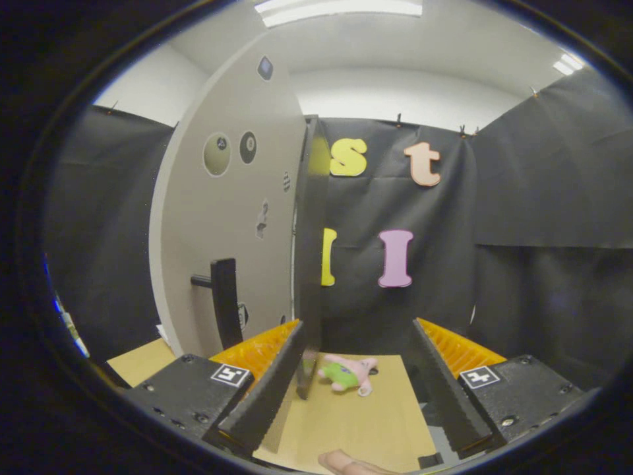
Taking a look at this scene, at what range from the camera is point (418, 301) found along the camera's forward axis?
0.88 metres

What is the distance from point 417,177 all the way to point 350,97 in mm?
720

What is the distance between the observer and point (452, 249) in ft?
2.72

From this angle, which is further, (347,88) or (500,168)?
(347,88)

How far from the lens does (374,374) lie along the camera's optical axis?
677 millimetres

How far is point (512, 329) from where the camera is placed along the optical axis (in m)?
0.54

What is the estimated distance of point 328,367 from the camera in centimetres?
67.4

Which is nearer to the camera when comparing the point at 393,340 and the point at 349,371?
the point at 349,371

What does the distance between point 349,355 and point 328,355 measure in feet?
0.63

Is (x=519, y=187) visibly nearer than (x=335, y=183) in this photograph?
Yes

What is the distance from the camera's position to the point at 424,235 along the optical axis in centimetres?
87.1

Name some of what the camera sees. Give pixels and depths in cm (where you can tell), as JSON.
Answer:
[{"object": "tan tabletop", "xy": [357, 422]}, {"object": "black cloth wall", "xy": [521, 264], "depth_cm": 57.9}, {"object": "black bar handle", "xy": [223, 301]}]

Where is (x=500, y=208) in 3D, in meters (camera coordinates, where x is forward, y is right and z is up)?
(0.648, 0.779, 0.154)

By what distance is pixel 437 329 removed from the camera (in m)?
0.11

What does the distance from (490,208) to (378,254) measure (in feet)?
1.95

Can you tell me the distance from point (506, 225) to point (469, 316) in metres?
0.55

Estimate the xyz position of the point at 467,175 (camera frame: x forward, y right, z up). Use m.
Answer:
(0.808, 0.722, 0.365)

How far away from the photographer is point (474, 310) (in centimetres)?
77.7
